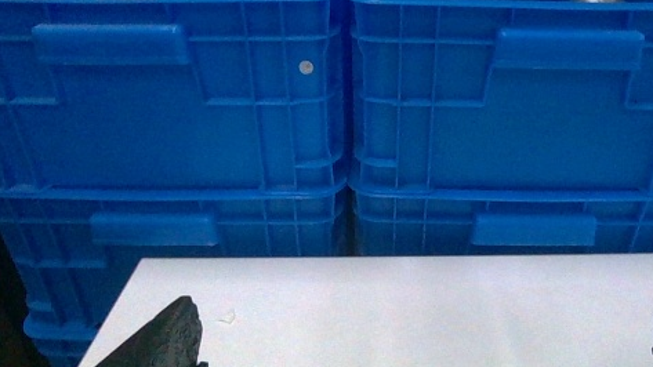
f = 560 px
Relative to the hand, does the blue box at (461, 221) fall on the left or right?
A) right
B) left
A
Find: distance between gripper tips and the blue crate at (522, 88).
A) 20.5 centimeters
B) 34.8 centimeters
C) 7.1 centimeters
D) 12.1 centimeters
B
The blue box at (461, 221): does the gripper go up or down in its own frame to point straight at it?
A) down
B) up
A
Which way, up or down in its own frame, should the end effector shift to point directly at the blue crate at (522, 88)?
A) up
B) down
B
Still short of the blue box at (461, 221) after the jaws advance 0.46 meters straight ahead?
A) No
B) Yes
A
